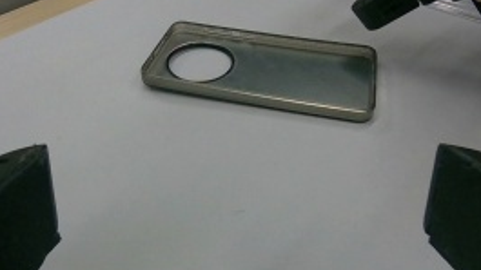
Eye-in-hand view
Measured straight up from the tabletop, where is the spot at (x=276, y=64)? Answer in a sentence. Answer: Relative to the tabletop, the height of the spot at (x=276, y=64) is 0.0 in.
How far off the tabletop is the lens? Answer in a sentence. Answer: The lens's height over the tabletop is 7.2 in.
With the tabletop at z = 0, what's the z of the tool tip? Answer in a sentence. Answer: The tool tip's height over the tabletop is 3.9 in.
